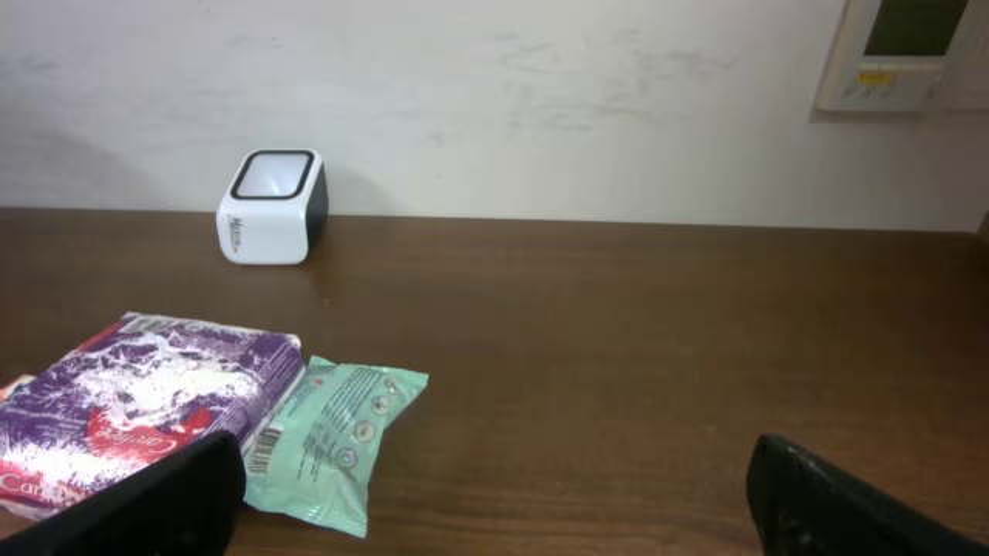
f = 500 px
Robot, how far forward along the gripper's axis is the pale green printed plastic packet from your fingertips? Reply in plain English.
Counting only the direction the gripper points, the pale green printed plastic packet is ahead of the jaw tips by 0.126 m.
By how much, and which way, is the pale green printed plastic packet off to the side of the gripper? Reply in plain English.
To line the gripper up with the pale green printed plastic packet, it needs to move 0.092 m left.
